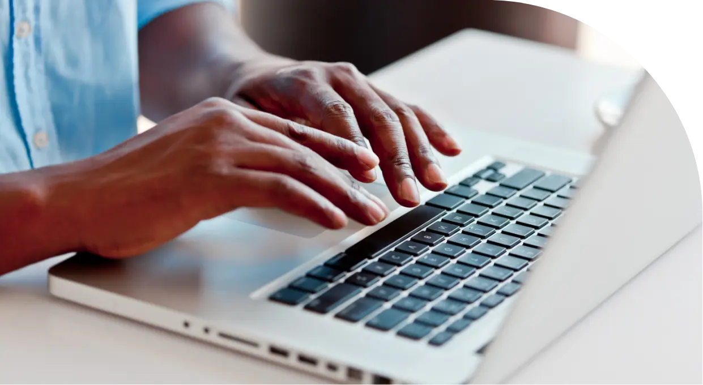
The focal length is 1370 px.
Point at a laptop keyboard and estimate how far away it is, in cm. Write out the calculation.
Location: (440, 259)
Endpoints: (269, 298), (575, 189)
Apparent span = √((575 - 269)² + (298 - 189)²) = 325 px
Real span ≈ 19.4 cm
Distance = focal length × real span / apparent span = 1370 × 19.4 / 325 = 81.8 cm
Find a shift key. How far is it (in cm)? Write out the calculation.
Location: (333, 298)
Endpoints: (307, 309), (358, 286)
Apparent span = √((358 - 307)² + (309 - 286)²) = 56 px
Real span ≈ 3.1 cm
Distance = focal length × real span / apparent span = 1370 × 3.1 / 56 = 75.8 cm
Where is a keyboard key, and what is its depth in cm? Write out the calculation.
Location: (396, 231)
Endpoints: (349, 254), (441, 209)
Apparent span = √((441 - 349)² + (254 - 209)²) = 102 px
Real span ≈ 6.4 cm
Distance = focal length × real span / apparent span = 1370 × 6.4 / 102 = 86.0 cm
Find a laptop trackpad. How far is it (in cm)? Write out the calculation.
Location: (297, 222)
Endpoints: (225, 216), (393, 200)
Apparent span = √((393 - 225)² + (216 - 200)²) = 169 px
Real span ≈ 10.8 cm
Distance = focal length × real span / apparent span = 1370 × 10.8 / 169 = 87.6 cm
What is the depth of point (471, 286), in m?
0.79
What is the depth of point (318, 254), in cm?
82.6
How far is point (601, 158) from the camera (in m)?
0.68
